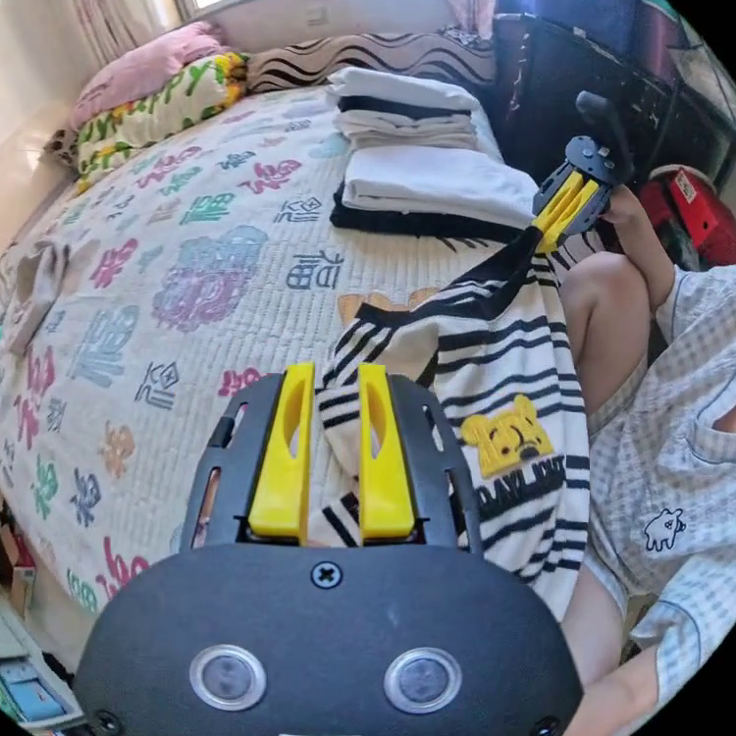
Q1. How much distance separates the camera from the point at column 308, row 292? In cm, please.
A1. About 33.4 cm

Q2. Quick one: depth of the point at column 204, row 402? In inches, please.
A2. About 10.7 in

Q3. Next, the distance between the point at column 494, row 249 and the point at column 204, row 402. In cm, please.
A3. About 43.0 cm

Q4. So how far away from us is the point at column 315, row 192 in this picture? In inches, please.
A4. About 16.1 in

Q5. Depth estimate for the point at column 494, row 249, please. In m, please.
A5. About 0.357 m

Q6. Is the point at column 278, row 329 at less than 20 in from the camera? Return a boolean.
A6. True

